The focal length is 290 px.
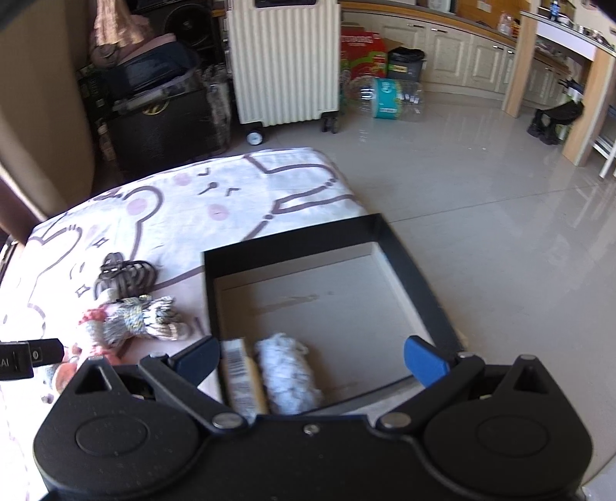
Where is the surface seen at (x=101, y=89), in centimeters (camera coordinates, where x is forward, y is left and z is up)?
(71.6, 82.2, 68.9)

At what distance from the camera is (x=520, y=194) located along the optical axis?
744 millimetres

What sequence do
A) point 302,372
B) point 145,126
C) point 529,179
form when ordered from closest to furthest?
point 302,372 → point 145,126 → point 529,179

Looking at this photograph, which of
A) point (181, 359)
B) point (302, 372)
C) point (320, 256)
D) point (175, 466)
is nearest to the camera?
point (175, 466)

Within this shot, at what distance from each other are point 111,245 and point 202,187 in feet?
0.614

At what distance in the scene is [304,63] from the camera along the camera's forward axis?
28.67 inches

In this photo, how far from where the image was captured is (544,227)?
0.653 m

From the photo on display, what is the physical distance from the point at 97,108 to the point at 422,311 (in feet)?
4.224

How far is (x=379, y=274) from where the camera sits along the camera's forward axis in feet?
1.102

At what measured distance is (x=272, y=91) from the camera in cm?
78.3

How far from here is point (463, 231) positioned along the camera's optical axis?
63.4 cm

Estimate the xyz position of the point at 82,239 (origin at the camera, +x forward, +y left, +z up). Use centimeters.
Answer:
(39.5, 42.2, 5.2)

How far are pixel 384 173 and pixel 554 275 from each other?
1.827ft

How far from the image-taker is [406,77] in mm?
1056

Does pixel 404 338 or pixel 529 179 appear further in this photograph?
pixel 529 179

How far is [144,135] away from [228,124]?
277mm

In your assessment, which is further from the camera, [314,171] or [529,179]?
[529,179]

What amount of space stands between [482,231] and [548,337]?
314mm

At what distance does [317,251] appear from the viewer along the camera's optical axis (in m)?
0.323

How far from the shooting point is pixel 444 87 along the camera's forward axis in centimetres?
134.0

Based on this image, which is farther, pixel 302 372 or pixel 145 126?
pixel 145 126

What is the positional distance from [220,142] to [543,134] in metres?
1.608

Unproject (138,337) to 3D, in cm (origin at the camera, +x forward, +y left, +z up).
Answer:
(27.4, 19.9, -7.9)
